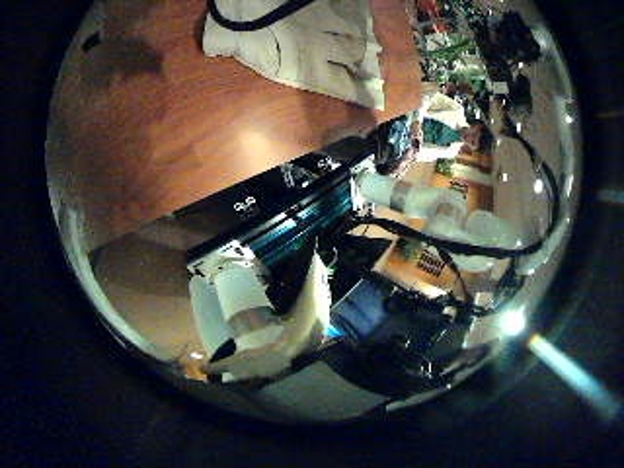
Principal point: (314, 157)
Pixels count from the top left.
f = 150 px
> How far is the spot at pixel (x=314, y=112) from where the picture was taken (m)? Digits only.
0.257
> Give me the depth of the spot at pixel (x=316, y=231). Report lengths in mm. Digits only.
392
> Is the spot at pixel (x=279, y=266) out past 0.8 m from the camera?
Nope
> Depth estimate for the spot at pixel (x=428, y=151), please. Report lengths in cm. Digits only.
99.8
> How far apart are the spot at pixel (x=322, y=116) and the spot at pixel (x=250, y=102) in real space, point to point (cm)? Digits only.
13.2
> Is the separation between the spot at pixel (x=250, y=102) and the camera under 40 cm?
Yep
